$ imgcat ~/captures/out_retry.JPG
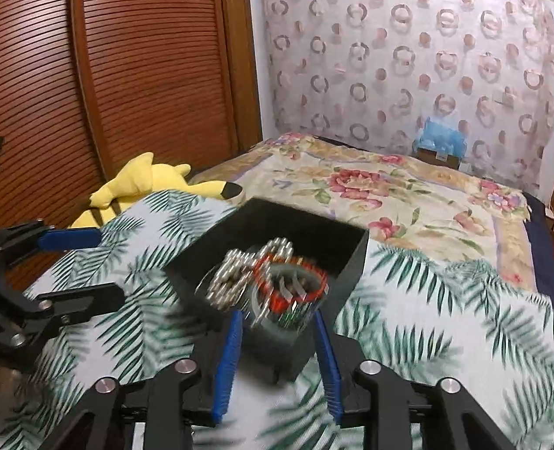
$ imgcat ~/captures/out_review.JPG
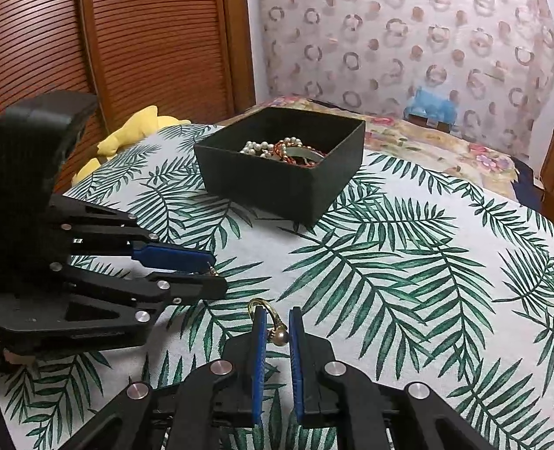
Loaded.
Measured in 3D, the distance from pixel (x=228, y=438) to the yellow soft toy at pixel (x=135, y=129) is 769 mm.
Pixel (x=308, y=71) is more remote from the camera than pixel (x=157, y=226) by 1715 mm.
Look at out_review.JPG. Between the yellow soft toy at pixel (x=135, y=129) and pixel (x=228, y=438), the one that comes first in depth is pixel (x=228, y=438).
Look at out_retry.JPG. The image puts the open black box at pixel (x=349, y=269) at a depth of 202 mm.
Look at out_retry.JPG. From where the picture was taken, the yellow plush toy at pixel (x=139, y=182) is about 650 mm away.
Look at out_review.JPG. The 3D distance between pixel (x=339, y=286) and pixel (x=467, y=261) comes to 115 mm.
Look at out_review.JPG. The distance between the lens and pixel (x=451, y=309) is 153 mm.
